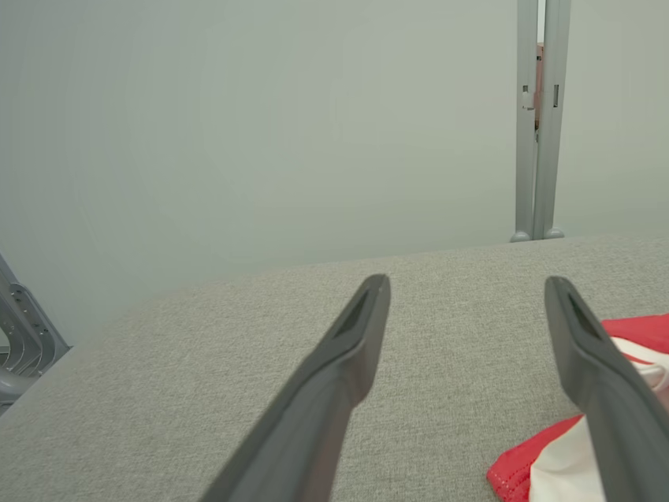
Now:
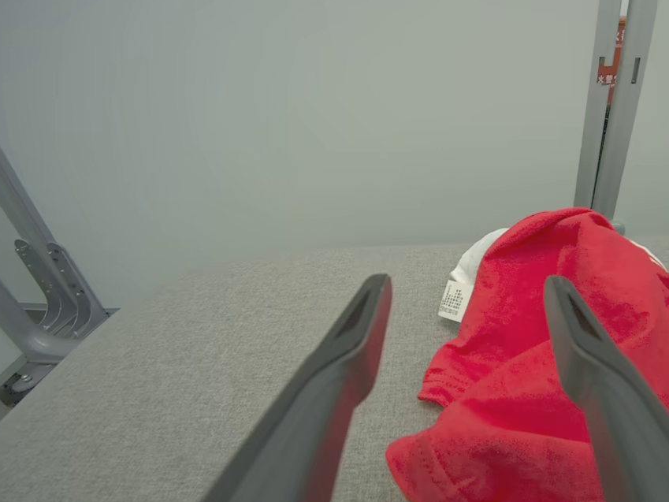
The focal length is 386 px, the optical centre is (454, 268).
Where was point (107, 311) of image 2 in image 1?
[70, 346]
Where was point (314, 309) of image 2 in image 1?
[268, 316]
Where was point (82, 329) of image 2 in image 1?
[46, 367]
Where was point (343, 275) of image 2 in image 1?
[295, 286]
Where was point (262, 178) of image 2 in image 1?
[223, 208]
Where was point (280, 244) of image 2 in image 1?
[243, 271]
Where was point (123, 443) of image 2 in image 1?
[99, 435]
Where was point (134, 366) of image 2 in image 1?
[106, 375]
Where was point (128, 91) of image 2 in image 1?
[89, 134]
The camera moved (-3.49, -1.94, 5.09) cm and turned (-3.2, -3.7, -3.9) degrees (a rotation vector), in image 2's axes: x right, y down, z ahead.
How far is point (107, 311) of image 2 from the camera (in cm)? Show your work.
In image 1: (70, 346)
Lens distortion: too large to triangulate
Depth ≈ 79.5 cm
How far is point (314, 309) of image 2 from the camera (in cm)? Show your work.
In image 1: (268, 316)
Lens distortion: small
With the camera's turn undone = (268, 316) rotated by (3.2, 3.7, 3.9) degrees = (297, 282)
Disparity in y = 282 - 309 = -27 px
Pixels from centre = 282 - 268 = 14 px
Depth = (focal length · move down - pixels from centre · move ahead) / disparity = (386 · (-1.94) - 14 · 5.09) / (-27) = (-748.84 - 71.26) / (-27) = -820.1 / (-27) = 30.4 cm
